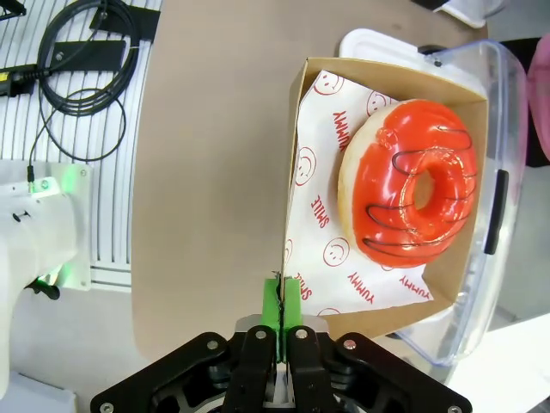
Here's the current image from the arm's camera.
The estimated depth of point (355,216) from the camera is 148 millimetres.
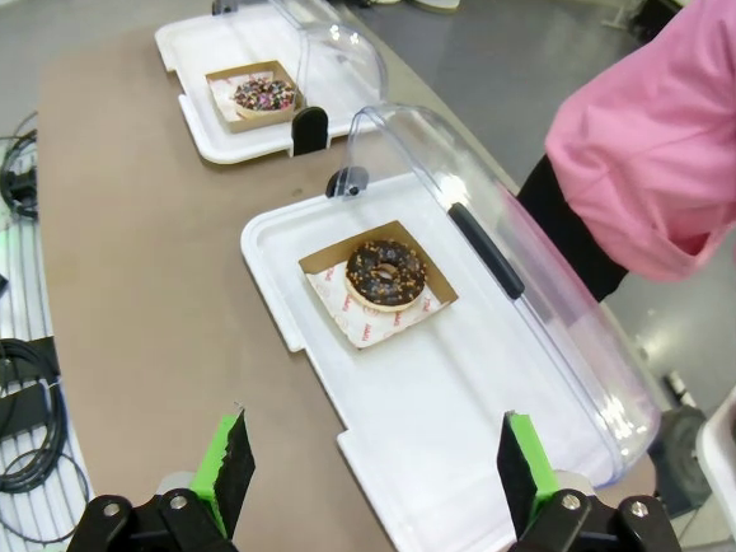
The estimated depth of point (309,394) from the camera is 468 millimetres.
